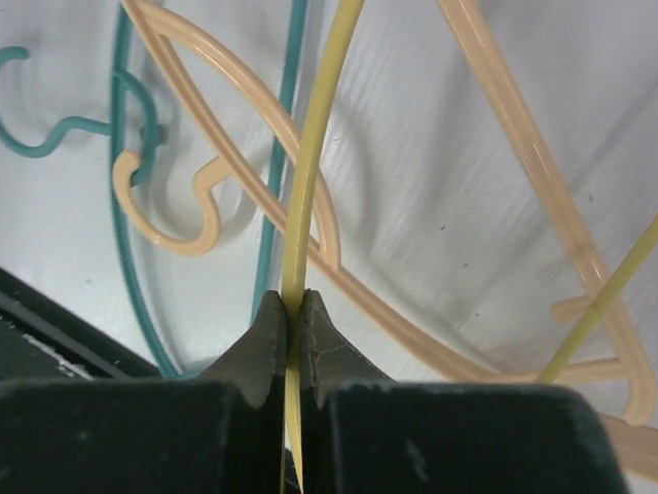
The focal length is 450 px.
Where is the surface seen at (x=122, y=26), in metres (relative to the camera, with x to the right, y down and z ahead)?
(-0.103, -0.111, 0.216)

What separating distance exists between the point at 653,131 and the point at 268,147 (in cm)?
16.2

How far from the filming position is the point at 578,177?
190 millimetres

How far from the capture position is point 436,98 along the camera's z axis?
19.6 centimetres

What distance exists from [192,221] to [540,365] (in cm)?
19.5

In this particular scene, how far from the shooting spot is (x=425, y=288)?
8.76 inches

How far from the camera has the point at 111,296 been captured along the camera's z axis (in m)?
0.286

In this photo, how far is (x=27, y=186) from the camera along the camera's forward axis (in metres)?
0.280

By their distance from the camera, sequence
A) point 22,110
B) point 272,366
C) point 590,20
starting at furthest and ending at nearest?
point 22,110 > point 590,20 > point 272,366

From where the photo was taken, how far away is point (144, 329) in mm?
273

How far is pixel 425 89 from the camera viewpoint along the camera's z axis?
19.6cm

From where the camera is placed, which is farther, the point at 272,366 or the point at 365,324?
the point at 365,324

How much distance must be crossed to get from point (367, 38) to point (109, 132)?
146mm

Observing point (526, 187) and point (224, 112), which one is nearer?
point (526, 187)

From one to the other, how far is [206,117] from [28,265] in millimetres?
188

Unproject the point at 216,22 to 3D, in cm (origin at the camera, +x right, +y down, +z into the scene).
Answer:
(-5.5, -11.0, 21.3)

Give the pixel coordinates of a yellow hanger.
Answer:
[315,154]

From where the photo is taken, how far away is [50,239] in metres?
0.288
